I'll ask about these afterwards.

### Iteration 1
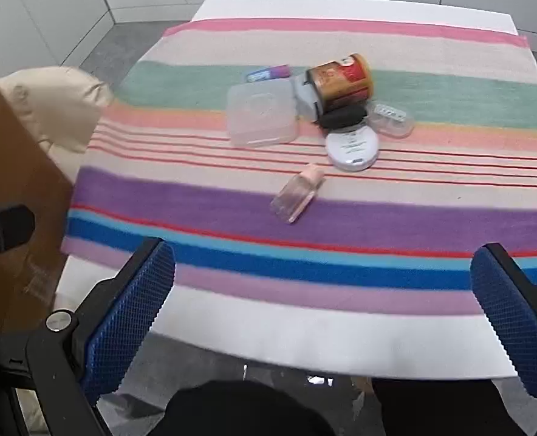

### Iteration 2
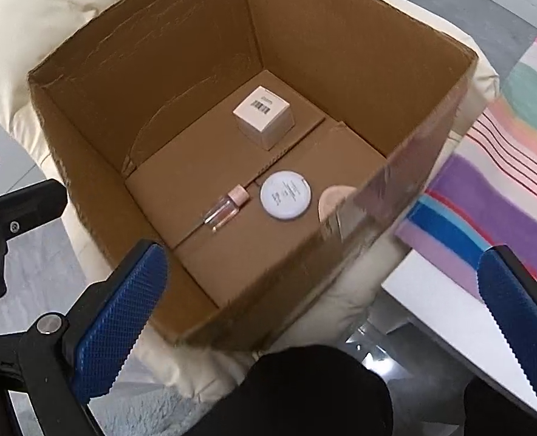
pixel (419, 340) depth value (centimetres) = 74.1
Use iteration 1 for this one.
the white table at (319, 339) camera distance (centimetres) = 31.4
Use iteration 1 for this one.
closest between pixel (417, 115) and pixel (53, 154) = pixel (417, 115)
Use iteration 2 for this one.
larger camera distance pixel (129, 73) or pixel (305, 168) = pixel (305, 168)
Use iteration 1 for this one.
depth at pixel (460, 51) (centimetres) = 43.2
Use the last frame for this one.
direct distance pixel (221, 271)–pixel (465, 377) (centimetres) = 61.4
